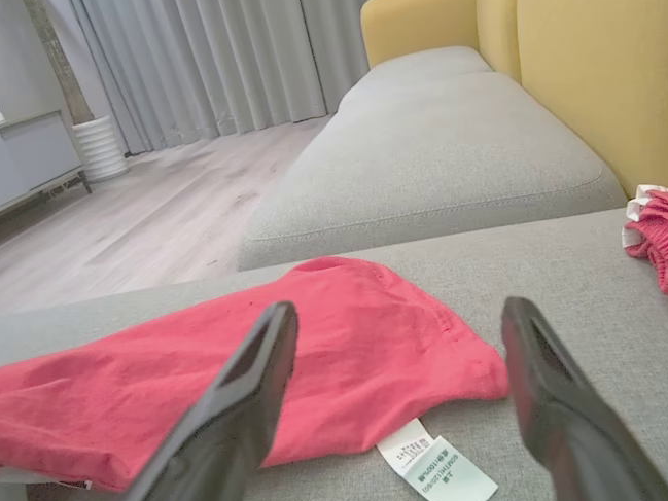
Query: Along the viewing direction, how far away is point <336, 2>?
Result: 3.62 meters
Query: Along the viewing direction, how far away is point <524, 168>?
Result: 0.69 meters
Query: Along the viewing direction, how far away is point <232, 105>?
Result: 4.03 meters
